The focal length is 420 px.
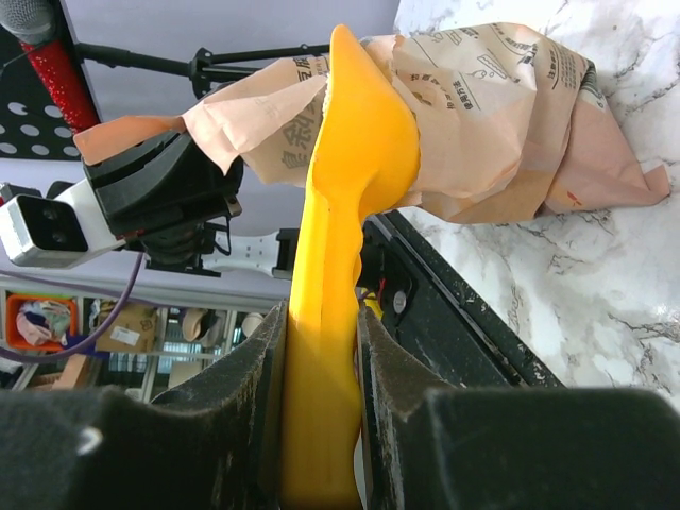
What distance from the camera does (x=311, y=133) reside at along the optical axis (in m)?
0.243

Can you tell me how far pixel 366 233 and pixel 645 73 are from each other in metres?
0.435

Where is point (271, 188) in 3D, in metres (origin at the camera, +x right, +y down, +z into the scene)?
(-0.138, -0.133, 0.810)

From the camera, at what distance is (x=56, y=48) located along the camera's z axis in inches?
18.22

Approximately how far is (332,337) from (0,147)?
0.749m

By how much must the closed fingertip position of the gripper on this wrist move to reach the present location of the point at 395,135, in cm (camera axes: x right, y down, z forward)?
(2.8, -7.1, 2.7)

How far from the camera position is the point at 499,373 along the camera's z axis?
1.156ft

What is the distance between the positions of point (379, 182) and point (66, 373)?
2708mm

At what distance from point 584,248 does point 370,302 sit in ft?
1.154

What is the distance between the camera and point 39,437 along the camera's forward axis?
0.032 meters

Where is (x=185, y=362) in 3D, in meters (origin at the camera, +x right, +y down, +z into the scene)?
(-1.023, 0.686, 2.699)

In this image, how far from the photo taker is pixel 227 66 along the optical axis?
21.95 inches

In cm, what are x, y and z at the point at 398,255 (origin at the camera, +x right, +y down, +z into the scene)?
(7.4, -0.2, 55.4)

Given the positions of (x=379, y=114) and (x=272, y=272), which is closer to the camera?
(x=379, y=114)

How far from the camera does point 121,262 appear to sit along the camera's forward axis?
0.778 m

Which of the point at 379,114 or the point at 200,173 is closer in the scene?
the point at 379,114

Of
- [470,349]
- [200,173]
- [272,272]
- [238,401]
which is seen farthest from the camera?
[272,272]

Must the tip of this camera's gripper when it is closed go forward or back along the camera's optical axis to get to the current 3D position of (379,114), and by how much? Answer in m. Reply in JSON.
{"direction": "forward", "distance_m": 0.025}

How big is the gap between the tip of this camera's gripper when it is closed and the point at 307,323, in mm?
24

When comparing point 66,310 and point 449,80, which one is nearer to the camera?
point 449,80

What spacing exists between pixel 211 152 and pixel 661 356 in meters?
0.278

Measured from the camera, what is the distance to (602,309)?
0.270 meters

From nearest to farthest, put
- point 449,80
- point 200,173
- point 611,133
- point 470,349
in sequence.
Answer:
point 449,80
point 611,133
point 200,173
point 470,349

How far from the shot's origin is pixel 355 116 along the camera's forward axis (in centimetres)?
17.0

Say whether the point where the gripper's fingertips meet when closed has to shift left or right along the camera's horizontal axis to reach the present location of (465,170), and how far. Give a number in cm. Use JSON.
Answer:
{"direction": "right", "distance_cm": 7.2}

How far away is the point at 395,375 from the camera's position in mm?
83

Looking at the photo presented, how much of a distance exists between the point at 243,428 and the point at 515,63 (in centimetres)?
24.4
